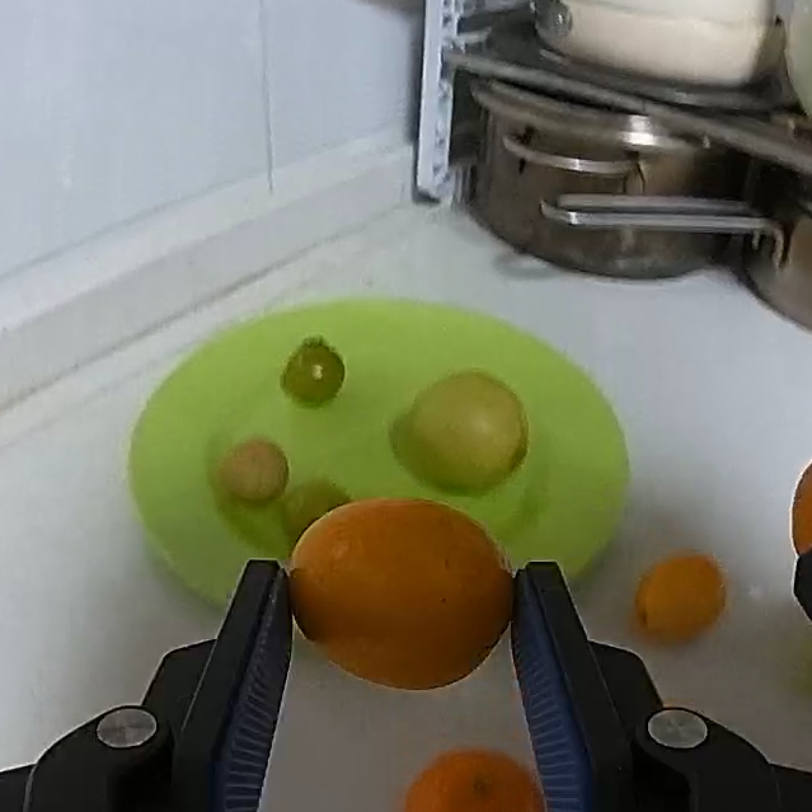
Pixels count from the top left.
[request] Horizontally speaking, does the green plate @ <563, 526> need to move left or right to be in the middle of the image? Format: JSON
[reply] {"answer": "left"}
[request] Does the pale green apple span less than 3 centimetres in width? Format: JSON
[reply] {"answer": false}
